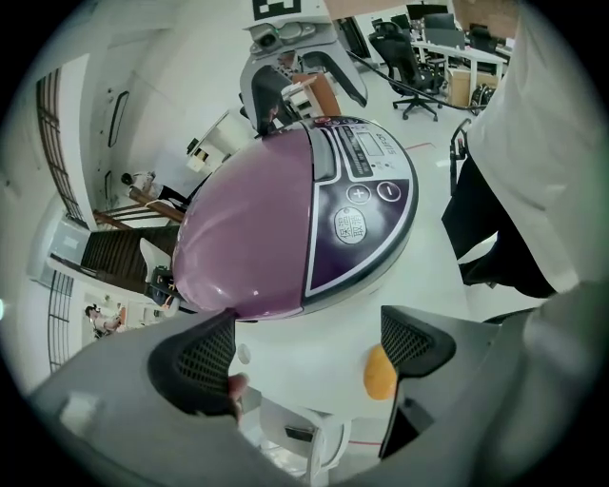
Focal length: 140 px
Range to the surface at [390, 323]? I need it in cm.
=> 6.7 centimetres
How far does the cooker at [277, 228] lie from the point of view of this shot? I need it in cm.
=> 9.4 centimetres
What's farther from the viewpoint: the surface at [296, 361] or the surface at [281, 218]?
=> the surface at [296, 361]
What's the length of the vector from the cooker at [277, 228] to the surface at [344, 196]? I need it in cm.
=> 4.8 centimetres
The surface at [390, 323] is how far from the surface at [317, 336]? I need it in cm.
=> 24.1 centimetres
